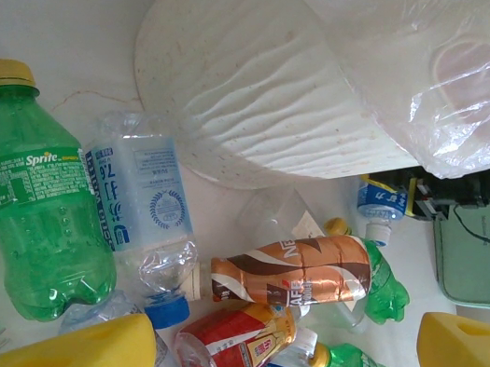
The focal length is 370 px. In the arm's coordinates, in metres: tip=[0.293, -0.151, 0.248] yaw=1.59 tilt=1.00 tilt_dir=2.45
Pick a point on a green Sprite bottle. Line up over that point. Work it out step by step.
Green Sprite bottle: pixel (37, 198)
Going straight down, the gripper lands at: (70, 308)
Offset right in the picture ≈ -0.027 m
Offset up in the picture ≈ 0.062 m
Picture right, in the arm's axes = (cos(yaw), sin(yaw)) = (cos(1.59), sin(1.59)) = (-0.019, 1.000)
Picture up, in the arm's axes = (-sin(yaw), cos(yaw)) = (-1.000, -0.019)
Move = offset right × picture right + offset up × picture up = -0.027 × (-0.019, 1.000) + 0.062 × (-1.000, -0.019) = (-0.061, -0.028) m
New position = tip + move = (0.293, -0.151) + (-0.061, -0.028) = (0.232, -0.179) m
Distance to move = √((-0.061)² + (-0.028)²) = 0.067 m
Lined up to begin with (within 0.02 m)? 0.067 ≥ 0.02, so no
